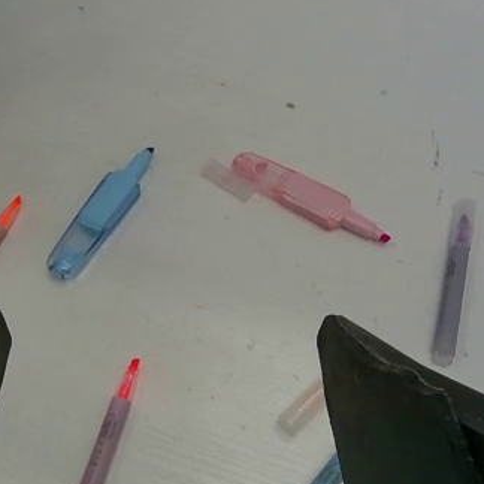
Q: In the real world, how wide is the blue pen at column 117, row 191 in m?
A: 0.026 m.
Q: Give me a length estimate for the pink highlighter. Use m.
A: 0.117 m.
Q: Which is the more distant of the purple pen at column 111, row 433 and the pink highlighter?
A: The pink highlighter.
